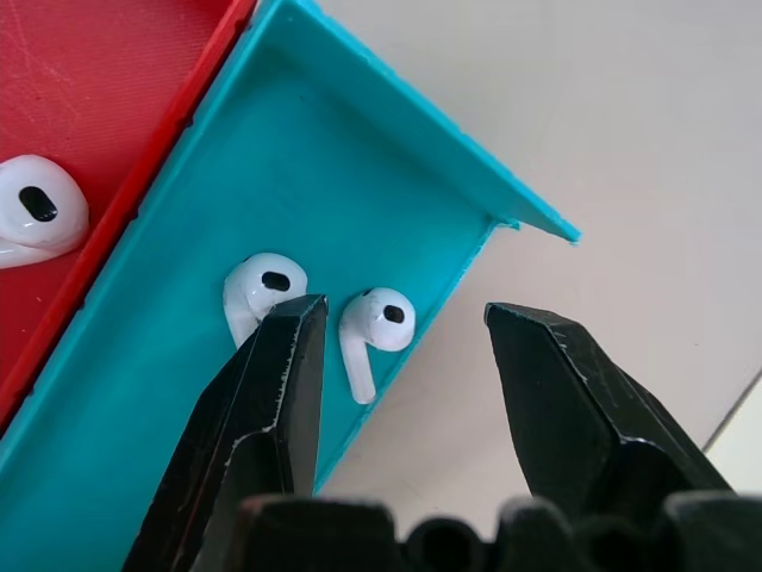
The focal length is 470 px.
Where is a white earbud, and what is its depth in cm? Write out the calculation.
Location: (43, 205)
Edges: (44, 157), (44, 260)
Size in the image = 260 - 157 = 103 px
Real size: about 2.0 cm
Depth = focal length * real size / size in the image = 470 * 2.0 / 103 = 9.1 cm
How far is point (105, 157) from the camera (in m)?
0.095
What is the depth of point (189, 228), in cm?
10.4
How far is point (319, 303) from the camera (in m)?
0.105
